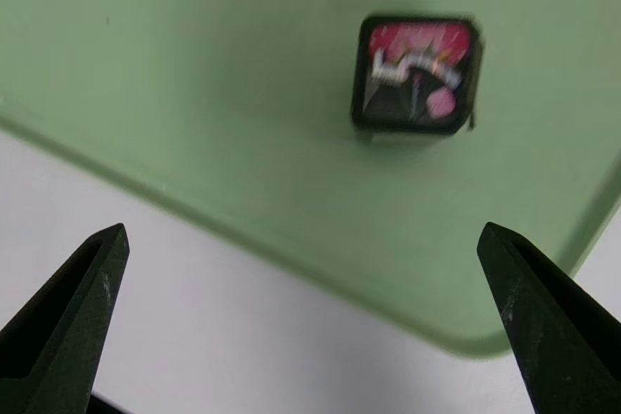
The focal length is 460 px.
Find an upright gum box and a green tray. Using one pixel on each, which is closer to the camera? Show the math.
Upright gum box: at (416, 74), depth ~ 16.3 cm
Green tray: at (230, 163), depth ~ 26.6 cm
Depths: 16.3 < 26.6
Answer: upright gum box
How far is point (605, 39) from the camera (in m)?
0.216
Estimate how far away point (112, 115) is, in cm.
27.8
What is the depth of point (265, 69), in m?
0.253
